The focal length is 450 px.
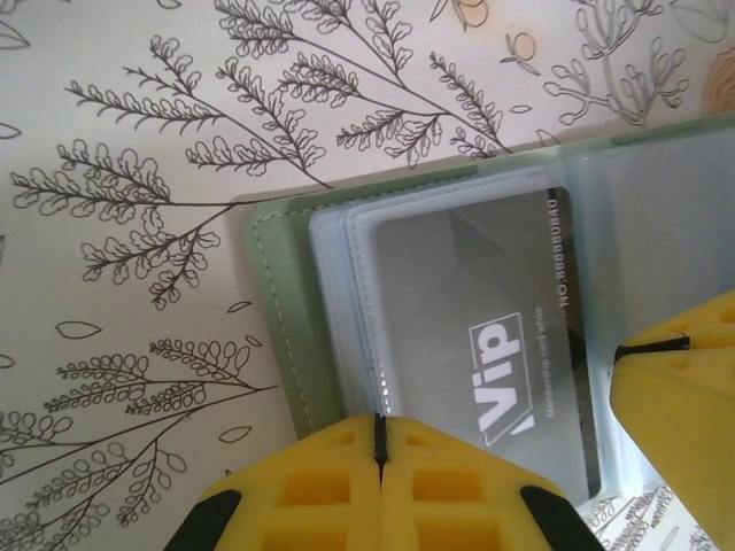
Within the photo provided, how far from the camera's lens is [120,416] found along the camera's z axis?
3.41 inches

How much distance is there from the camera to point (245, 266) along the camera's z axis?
9.3 cm

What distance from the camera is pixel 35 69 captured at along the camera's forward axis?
0.08 metres

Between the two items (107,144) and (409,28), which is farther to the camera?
(409,28)

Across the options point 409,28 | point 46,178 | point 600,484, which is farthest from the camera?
point 600,484

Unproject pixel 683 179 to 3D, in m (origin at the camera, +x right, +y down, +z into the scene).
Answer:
(0.092, -0.028, 0.130)

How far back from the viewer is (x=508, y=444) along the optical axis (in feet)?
0.36

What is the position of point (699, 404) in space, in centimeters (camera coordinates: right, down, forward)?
(6.0, 2.3, 8.0)

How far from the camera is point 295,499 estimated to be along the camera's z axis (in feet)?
0.24

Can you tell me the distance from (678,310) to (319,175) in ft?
0.37

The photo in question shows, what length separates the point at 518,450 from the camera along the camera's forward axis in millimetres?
110

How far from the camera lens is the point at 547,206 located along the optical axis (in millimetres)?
110

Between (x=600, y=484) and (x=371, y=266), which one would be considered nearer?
(x=371, y=266)

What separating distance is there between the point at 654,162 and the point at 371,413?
10.5 cm

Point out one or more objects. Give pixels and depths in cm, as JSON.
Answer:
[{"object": "card holder", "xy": [276, 310], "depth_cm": 9.5}]

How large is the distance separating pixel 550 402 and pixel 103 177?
11.2 cm

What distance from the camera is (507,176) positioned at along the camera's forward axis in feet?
0.35

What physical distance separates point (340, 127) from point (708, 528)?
10.6 cm
